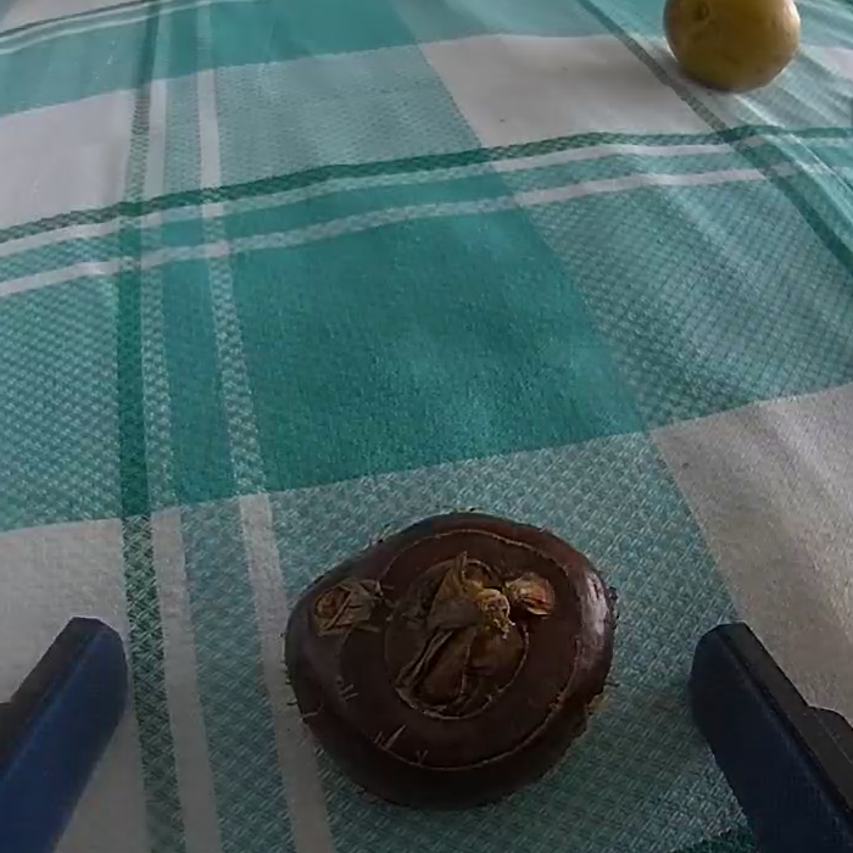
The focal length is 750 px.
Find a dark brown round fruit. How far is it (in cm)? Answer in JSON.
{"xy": [449, 661], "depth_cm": 9.3}
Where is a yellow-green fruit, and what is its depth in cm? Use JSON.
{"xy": [726, 17], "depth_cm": 20.6}
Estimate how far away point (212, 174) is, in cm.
19.5
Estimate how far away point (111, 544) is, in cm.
12.6
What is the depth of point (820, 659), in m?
0.111
